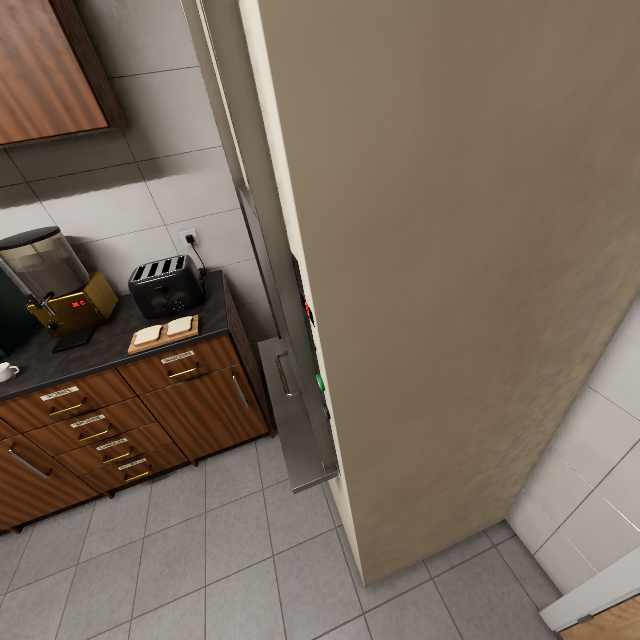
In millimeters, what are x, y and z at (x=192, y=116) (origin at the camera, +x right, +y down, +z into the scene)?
(-586, -935, 1324)

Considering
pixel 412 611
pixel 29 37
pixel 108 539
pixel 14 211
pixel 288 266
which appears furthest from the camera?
pixel 108 539

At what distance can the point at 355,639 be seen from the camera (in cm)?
105.4

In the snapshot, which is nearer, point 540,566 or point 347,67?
point 347,67

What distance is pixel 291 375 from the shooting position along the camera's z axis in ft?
3.252

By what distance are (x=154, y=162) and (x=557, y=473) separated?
2.037 meters

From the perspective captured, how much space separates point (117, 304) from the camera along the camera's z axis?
154.9 cm

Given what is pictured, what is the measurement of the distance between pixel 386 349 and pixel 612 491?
2.842 ft

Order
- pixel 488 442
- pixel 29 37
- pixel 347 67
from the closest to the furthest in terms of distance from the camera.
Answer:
pixel 347 67, pixel 488 442, pixel 29 37

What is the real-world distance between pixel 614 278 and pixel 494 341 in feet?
0.846

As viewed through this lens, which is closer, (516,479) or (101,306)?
(516,479)

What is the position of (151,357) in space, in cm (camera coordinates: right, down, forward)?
(-69.9, 15.6, 119.5)

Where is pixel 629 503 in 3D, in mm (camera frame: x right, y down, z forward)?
(794, 471, 739)

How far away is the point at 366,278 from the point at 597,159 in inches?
13.35

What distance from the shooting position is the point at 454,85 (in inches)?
10.70

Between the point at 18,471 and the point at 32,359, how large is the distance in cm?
52.1

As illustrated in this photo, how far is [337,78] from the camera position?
241 mm

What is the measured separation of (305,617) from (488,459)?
0.973m

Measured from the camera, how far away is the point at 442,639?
1026mm

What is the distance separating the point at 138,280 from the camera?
1.284 m

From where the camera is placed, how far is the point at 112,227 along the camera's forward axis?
1.453 m

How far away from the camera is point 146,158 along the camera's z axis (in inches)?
53.22

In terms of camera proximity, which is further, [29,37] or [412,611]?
[412,611]
